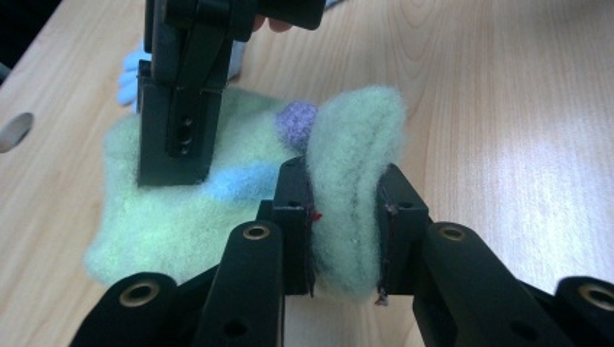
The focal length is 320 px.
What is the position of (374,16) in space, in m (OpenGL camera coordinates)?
(0.050, 0.118, -0.235)

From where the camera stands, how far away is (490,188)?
0.159 m

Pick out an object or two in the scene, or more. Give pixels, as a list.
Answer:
- fuzzy pale green cloth [174, 217]

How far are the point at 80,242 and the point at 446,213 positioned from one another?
253 millimetres

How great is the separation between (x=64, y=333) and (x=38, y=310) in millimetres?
35

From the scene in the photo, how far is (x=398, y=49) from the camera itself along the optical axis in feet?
0.705

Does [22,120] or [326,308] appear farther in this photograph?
[22,120]

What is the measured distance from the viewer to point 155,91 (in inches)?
3.65

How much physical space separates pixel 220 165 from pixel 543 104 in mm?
172

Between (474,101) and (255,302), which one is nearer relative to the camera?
(255,302)

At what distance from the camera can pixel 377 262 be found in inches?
3.33

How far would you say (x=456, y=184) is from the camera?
0.165 meters

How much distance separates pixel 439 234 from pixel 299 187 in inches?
1.47

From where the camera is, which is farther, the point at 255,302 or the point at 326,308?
the point at 326,308

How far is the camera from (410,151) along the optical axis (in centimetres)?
18.1

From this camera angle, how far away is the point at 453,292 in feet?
0.187

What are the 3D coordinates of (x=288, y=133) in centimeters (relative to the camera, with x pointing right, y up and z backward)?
(-0.7, 1.6, -12.6)

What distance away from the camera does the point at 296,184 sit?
0.292 ft
